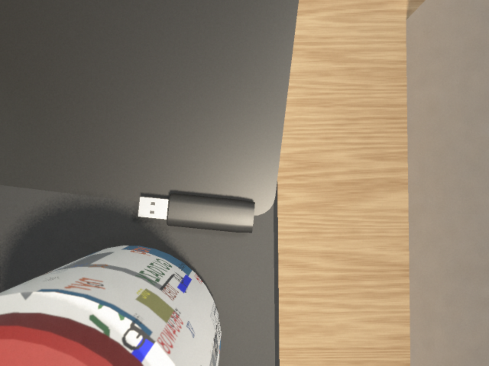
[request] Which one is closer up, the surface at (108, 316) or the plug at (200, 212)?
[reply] surface at (108, 316)
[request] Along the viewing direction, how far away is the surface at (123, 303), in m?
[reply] 0.129
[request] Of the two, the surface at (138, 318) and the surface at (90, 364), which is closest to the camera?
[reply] surface at (90, 364)
